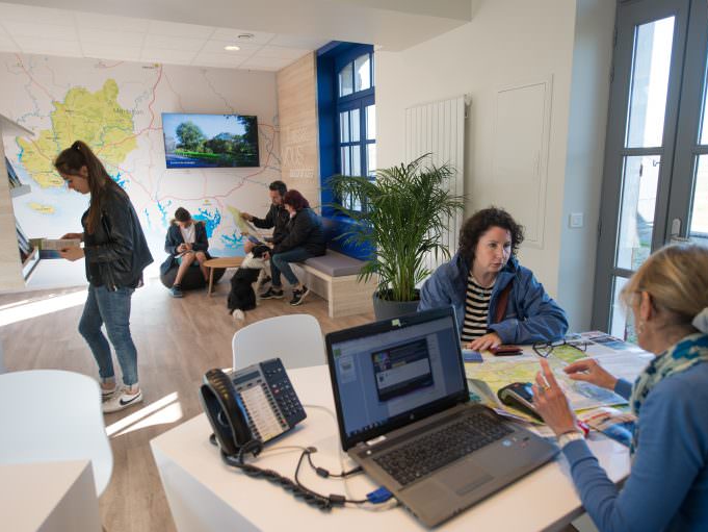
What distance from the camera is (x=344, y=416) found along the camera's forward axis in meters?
1.22

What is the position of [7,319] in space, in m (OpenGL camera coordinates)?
(-3.64, -0.56, -5.16)

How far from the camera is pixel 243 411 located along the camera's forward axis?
4.27 feet

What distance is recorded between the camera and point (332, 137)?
21.4 ft

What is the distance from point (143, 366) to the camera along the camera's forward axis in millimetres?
3836

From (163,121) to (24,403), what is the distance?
5736 millimetres

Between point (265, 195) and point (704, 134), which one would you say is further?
point (265, 195)

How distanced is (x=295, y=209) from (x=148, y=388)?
2.69m

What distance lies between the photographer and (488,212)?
224cm

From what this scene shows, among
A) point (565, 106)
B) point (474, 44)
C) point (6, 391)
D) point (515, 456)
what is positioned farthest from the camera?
point (474, 44)

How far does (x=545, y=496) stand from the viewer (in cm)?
110

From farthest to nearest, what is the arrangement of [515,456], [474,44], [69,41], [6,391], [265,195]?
[265,195] → [69,41] → [474,44] → [6,391] → [515,456]

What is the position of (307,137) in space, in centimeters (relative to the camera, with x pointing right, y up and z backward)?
(-64, 177, -668)

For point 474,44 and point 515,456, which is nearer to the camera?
point 515,456

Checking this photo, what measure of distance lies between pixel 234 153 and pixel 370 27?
153 inches

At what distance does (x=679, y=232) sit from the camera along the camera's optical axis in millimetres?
2783

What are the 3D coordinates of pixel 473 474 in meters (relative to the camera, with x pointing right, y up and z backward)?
(0.28, -0.49, -1.14)

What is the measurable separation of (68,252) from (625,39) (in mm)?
3583

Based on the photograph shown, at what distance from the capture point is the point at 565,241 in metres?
3.20

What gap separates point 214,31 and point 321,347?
4268mm

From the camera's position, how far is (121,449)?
2.70 m

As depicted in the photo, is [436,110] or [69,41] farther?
[69,41]

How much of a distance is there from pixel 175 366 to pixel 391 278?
184cm
